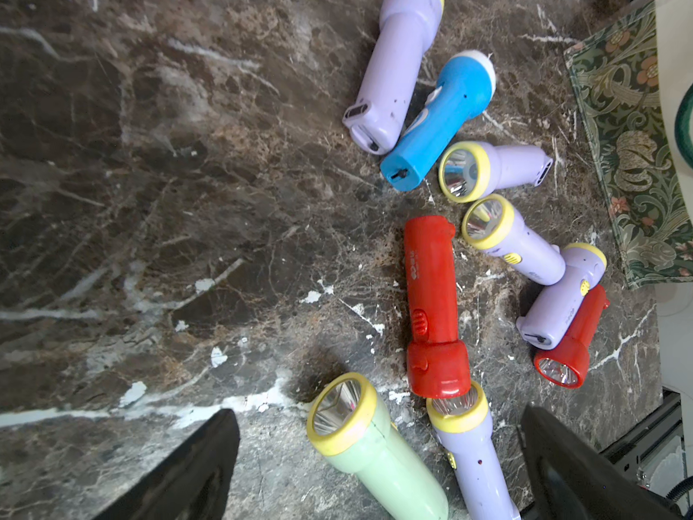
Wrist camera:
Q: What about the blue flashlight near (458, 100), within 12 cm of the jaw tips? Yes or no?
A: No.
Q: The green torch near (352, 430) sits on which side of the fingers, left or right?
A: Left.
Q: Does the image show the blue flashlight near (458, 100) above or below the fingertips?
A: Above.
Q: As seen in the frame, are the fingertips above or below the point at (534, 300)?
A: Below.
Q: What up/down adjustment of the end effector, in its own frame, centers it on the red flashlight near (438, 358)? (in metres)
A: 0.058 m down.
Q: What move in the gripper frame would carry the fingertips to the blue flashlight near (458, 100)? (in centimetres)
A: 6.1 cm to the right, 8.9 cm up and 18.6 cm forward.
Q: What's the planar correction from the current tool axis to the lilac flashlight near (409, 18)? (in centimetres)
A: 2.2 cm to the right and 13.7 cm up.
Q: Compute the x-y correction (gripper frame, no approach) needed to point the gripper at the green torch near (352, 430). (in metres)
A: 0.014 m to the left and 0.060 m down.
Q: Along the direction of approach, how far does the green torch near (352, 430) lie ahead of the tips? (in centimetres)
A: 3.9 cm.
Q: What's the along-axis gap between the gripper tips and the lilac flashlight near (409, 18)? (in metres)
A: 0.191 m.
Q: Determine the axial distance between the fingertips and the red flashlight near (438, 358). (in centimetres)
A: 8.6 cm.
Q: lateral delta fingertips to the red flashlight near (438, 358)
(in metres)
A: 0.041 m to the right.
